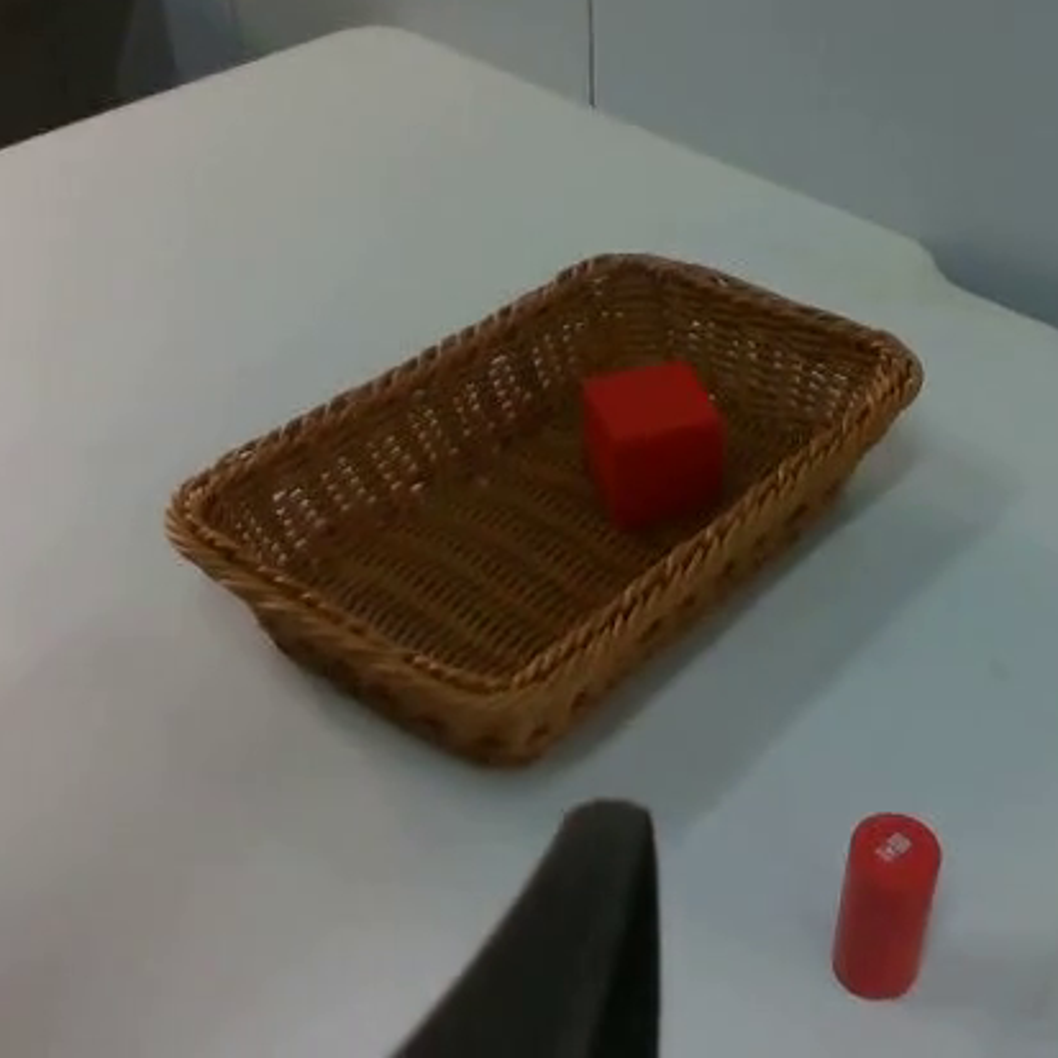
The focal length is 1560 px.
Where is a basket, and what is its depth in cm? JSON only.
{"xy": [416, 539], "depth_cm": 66.3}
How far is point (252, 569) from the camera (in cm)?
56.5
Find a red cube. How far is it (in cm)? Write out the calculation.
Pixel: (657, 441)
Opposite edges: (641, 369), (670, 518)
Span in the image = √((670 − 641)² + (518 − 369)²) = 152 px
True span ≈ 6.5 cm
Depth = focal length × true span ÷ span in the image = 1560 × 6.5 ÷ 152 = 66.7 cm
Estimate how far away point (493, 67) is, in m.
1.089
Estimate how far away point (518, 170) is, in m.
0.965
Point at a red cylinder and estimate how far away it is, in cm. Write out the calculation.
Pixel: (895, 854)
Opposite edges: (842, 898), (927, 915)
Span in the image = √((927 − 842)² + (915 − 898)²) = 87 px
True span ≈ 2.7 cm
Depth = focal length × true span ÷ span in the image = 1560 × 2.7 ÷ 87 = 48.4 cm
